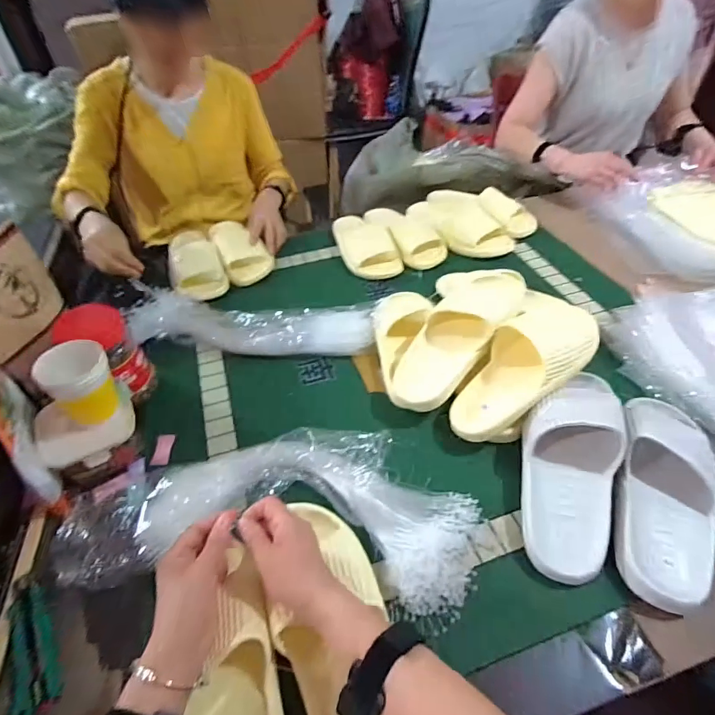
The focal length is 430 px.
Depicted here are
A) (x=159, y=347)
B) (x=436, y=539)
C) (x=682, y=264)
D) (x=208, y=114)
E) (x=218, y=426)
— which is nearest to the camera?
(x=436, y=539)

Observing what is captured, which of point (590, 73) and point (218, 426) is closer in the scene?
point (218, 426)

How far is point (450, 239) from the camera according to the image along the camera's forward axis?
909 millimetres

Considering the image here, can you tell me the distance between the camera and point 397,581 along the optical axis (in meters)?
0.45

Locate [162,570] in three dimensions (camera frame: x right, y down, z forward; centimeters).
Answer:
(-17.4, 19.0, 38.5)

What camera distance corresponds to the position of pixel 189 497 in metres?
0.49

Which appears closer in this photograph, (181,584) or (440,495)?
(181,584)

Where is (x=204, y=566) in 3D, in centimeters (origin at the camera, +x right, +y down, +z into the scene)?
(-14.1, 19.2, 39.7)

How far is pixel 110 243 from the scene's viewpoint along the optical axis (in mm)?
727

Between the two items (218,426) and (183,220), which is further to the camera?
(183,220)

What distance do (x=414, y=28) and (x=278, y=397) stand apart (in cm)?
223.0

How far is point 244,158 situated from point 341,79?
1.62 metres

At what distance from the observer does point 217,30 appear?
1573 mm

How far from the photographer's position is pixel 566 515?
482 millimetres

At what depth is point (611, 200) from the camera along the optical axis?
1.02m

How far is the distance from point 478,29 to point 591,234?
73.55 inches

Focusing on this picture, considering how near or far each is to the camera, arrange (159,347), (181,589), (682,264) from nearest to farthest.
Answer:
(181,589) < (159,347) < (682,264)

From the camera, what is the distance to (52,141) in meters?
1.75

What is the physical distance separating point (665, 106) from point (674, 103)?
23 mm

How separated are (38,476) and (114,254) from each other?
0.39m

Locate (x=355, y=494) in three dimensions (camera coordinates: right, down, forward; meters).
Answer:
(-0.002, 0.158, 0.497)

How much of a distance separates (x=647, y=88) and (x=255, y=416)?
4.314ft

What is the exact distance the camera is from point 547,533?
0.48m
